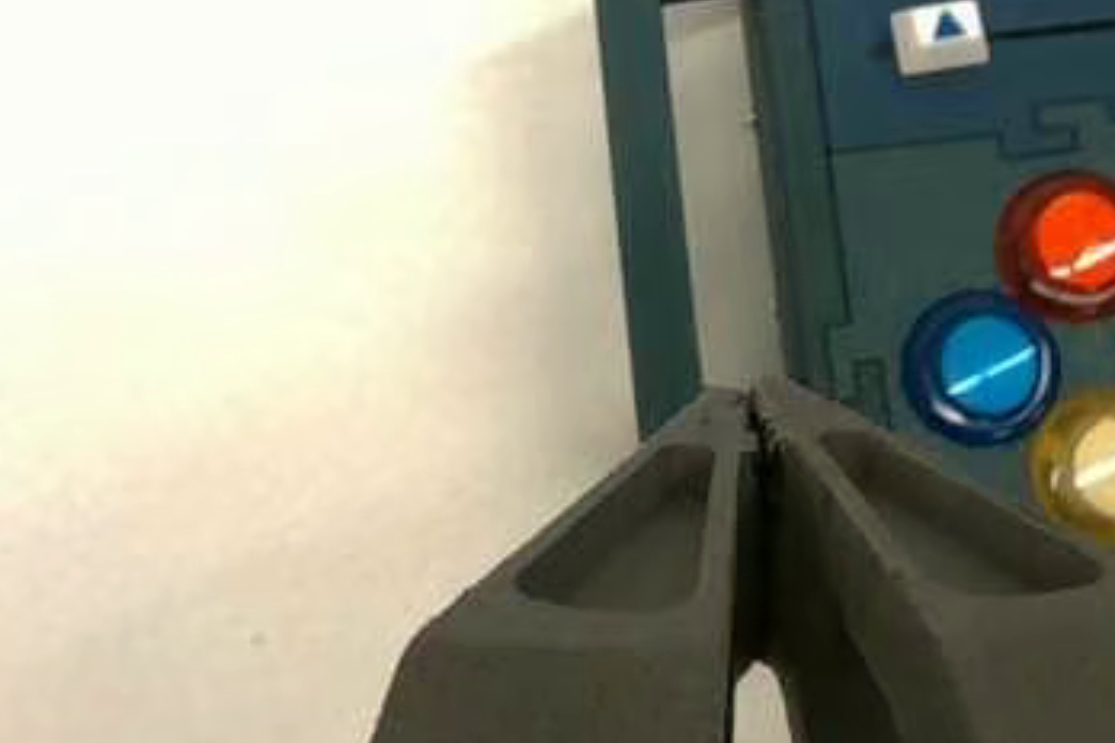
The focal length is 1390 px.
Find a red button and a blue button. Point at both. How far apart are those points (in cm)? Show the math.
Red button: pixel (1078, 244), depth ≈ 28.8 cm
Blue button: pixel (975, 366), depth ≈ 28.4 cm
Gap in the image plane ≈ 3.3 cm
Depth gap = 28.8 − 28.4 = 0.4 cm
Total distance = √(gap in the image plane² + depth gap²) = √(3.3² + 0.4²) = 3.3 cm
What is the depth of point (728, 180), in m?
0.382
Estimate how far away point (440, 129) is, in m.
0.392
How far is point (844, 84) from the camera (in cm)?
30.3
